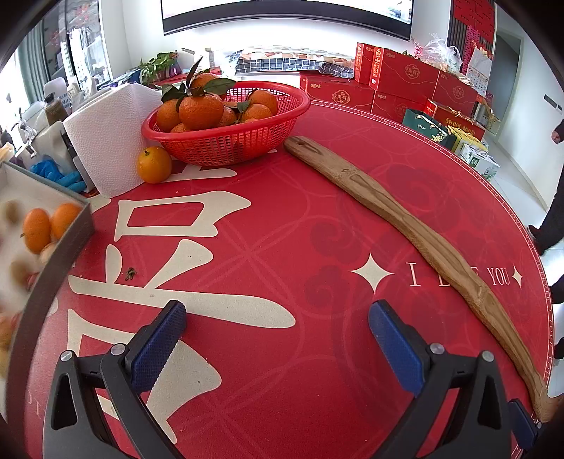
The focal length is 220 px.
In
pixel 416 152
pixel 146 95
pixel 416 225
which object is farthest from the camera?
pixel 416 152

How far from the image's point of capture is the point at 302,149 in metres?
0.193

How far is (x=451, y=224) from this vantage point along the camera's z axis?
0.502 ft

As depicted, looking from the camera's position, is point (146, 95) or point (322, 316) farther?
point (146, 95)

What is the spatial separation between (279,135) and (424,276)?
0.162 metres

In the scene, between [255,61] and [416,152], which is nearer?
[416,152]

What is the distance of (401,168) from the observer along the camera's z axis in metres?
0.197

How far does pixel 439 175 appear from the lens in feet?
0.649

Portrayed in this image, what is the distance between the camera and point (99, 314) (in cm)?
10.6

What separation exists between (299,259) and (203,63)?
172.7 cm

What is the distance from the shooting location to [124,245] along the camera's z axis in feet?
0.457

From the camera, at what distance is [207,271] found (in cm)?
12.9

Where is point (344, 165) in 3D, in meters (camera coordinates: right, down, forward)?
(0.060, -0.068, 0.180)

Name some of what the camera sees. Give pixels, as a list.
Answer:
- grey box [60,243]
- red mesh basket [226,142]

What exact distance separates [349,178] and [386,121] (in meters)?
0.213

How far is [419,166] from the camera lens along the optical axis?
204 mm

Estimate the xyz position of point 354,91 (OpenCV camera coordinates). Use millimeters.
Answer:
(440, -851, 969)
